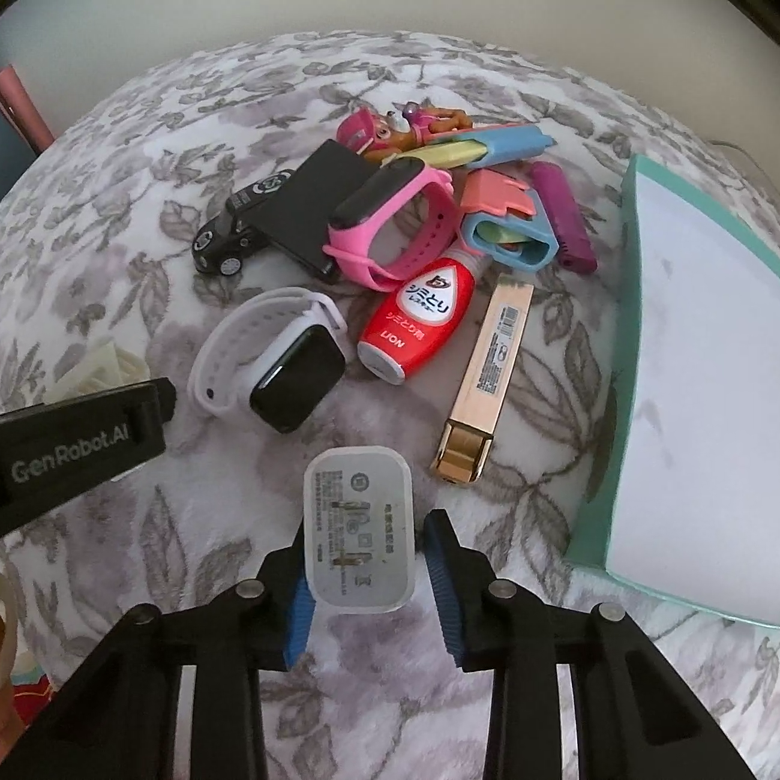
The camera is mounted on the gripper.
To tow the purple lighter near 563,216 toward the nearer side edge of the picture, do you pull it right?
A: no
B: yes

B: yes

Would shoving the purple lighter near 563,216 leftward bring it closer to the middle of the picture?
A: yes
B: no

A: yes

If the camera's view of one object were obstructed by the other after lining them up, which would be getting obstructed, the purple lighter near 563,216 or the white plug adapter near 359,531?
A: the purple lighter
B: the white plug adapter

A: the purple lighter

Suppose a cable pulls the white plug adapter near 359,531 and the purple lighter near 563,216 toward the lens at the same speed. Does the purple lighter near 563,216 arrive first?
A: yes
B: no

B: no

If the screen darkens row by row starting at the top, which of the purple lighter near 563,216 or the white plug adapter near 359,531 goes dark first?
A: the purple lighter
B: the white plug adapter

A: the purple lighter

